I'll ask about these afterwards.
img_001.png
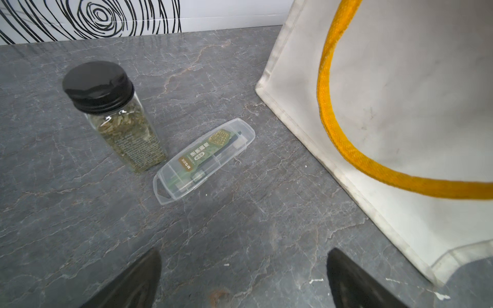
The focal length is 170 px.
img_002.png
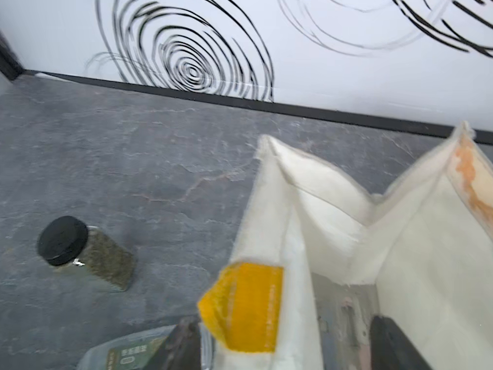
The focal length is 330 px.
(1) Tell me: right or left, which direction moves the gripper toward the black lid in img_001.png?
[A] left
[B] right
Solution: [A] left
